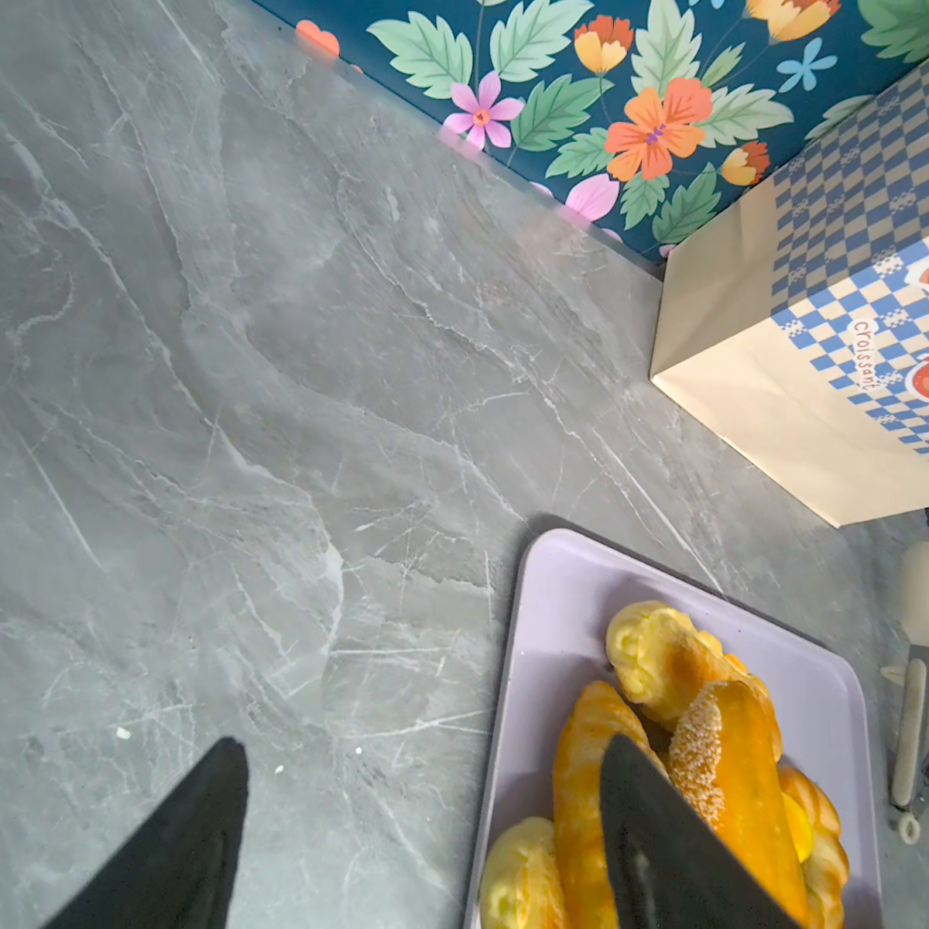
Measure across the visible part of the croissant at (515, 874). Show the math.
Physical size ≈ 3.7 cm
Edge pixels: (482, 876), (558, 872)
Size in pixels = √((558 - 482)² + (876 - 872)²) = 76 px
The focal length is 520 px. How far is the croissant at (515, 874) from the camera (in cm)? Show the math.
Depth = focal length · physical size / size in pixels = 520 · 3.7 / 76 = 25.3 cm
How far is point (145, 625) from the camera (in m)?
0.234
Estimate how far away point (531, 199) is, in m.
0.433
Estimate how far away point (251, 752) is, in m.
0.241
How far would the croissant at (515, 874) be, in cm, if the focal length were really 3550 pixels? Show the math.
Depth = focal length · physical size / size in pixels = 3550 · 3.7 / 76 = 172.8 cm
